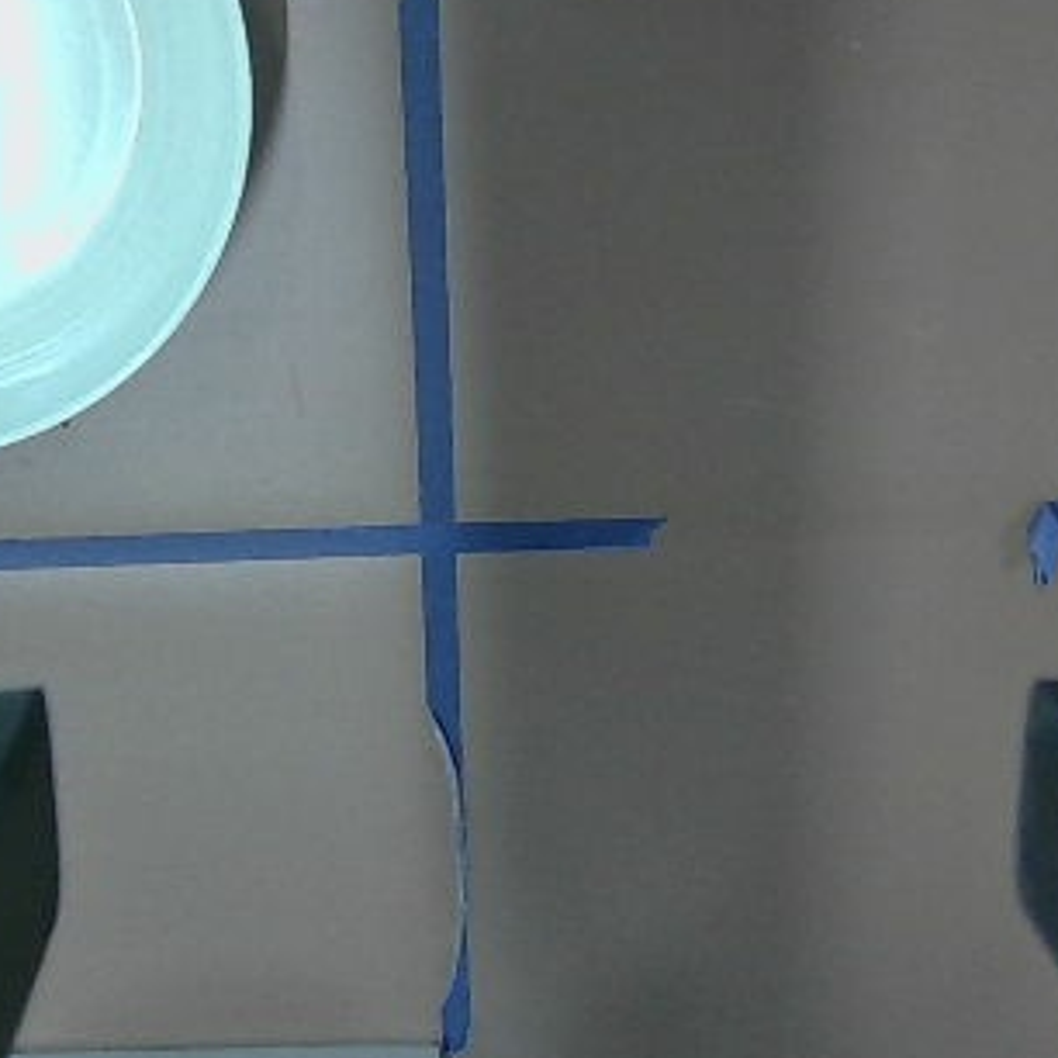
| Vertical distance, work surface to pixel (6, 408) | 2.1 centimetres |
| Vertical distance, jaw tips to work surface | 26.2 centimetres |
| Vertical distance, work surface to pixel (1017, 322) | 0.0 centimetres |
